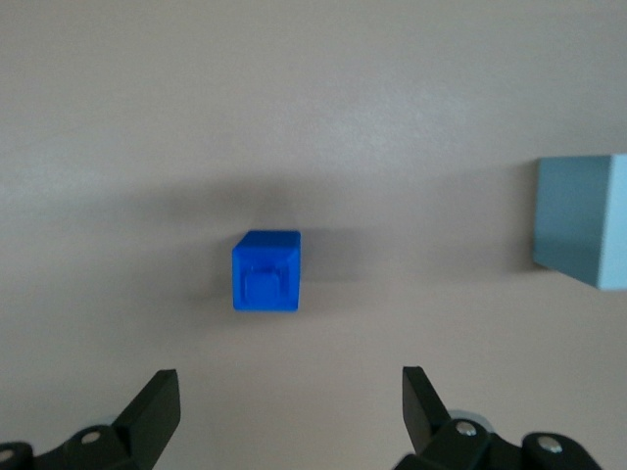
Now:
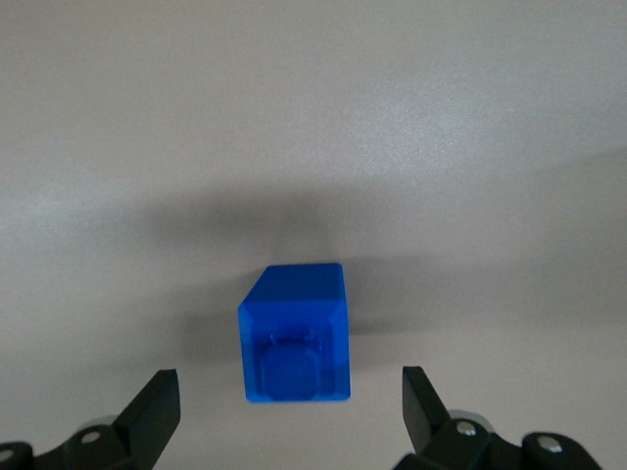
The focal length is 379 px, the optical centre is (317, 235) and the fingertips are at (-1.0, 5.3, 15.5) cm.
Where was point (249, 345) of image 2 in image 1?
[238, 272]
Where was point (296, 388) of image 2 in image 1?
[265, 297]
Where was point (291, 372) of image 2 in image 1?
[263, 288]
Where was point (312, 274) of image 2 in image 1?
[279, 236]
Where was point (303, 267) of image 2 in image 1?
[273, 232]
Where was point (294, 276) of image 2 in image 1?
[267, 236]
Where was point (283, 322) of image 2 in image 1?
[260, 260]
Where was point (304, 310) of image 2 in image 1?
[273, 253]
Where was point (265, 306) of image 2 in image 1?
[249, 250]
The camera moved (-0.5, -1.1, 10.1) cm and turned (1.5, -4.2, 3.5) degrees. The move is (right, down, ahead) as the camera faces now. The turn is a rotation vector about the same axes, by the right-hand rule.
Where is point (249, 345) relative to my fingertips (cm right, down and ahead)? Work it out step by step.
Match in image 1: (238, 272)
Lens distortion: small
Corrected for the turn = (238, 272) rotated by (-1.5, 4.2, -3.5) degrees = (269, 285)
Parallax in y = 285 - 345 = -60 px
Pixels from centre = 285 - 235 = 50 px
Depth = (focal length × move down - pixels from centre × move ahead) / parallax = (379 × (-1.1) - 50 × 10.1) / (-60) = (-416.9 - 505) / (-60) = -921.9 / (-60) = 15.4 cm
Right of the camera = (x - centre x) × depth / focal length = (249 - 317) × 15.4 / 379 = -2.8 cm
Down from the camera = (y - centre y) × depth / focal length = (345 - 235) × 15.4 / 379 = 4.5 cm
From the fingertips = (right, down, depth) - fingertips = (-2.8, 4.5, 15.4) - (-1.0, 5.3, 15.5) = (-1.8, -0.8, -0.1) cm
Between the fingers? yes
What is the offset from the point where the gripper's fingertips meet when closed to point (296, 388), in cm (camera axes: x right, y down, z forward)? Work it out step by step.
Match in image 1: (265, 297)
Lens distortion: small
Corrected for the turn = (265, 297) rotated by (-1.5, 4.2, -3.5) degrees = (297, 309)
Parallax in y = 309 - 388 = -79 px
Pixels from centre = 309 - 235 = 74 px
Depth = (focal length × move down - pixels from centre × move ahead) / parallax = (379 × (-1.1) - 74 × 10.1) / (-79) = (-416.9 - 747.4) / (-79) = -1164.3 / (-79) = 14.7 cm
Right of the camera = (x - centre x) × depth / focal length = (296 - 317) × 14.7 / 379 = -0.8 cm
Down from the camera = (y - centre y) × depth / focal length = (388 - 235) × 14.7 / 379 = 5.9 cm
From the fingertips = (right, down, depth) - fingertips = (-0.8, 5.9, 14.7) - (-1.0, 5.3, 15.5) = (0.2, 0.6, -0.8) cm
Between the fingers? yes
